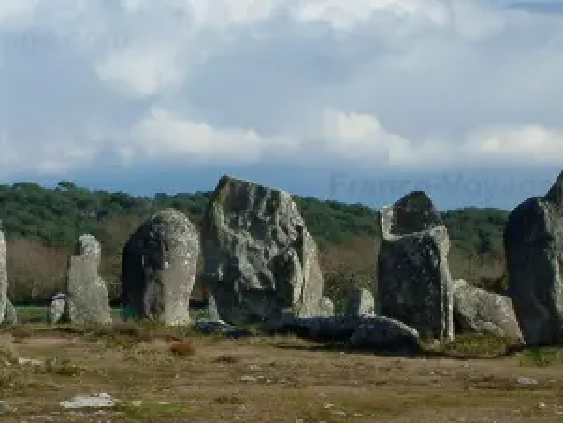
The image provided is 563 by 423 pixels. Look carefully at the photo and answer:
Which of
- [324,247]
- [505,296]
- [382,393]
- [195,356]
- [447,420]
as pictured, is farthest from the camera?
[324,247]

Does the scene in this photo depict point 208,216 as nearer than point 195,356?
No

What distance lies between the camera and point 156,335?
111 ft

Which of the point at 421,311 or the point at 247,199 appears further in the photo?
the point at 247,199

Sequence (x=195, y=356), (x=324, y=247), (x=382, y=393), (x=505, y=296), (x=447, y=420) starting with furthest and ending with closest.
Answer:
(x=324, y=247)
(x=505, y=296)
(x=195, y=356)
(x=382, y=393)
(x=447, y=420)

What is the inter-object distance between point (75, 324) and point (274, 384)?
51.5ft

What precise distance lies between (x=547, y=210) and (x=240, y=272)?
532 inches

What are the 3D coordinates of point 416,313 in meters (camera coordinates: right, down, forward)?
(3.14, 2.38, 33.98)

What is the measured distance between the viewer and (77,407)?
1942 cm

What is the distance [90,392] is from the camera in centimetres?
2142

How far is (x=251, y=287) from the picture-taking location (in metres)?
42.1

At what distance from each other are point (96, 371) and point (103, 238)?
178 feet

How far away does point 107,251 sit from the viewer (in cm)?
7314

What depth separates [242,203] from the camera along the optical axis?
43.0m

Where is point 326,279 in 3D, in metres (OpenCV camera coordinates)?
(1.80, 2.74, 58.36)

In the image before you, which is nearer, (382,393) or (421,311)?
(382,393)

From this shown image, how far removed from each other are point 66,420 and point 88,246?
25125 mm

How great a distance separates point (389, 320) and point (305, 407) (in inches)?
461

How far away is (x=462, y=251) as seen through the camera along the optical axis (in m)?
74.9

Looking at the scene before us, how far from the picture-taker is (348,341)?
32634mm

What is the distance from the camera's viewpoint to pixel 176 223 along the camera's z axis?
134ft

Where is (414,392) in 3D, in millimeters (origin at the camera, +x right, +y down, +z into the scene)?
(2065, 2806, 22609)

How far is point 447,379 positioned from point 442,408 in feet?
15.1
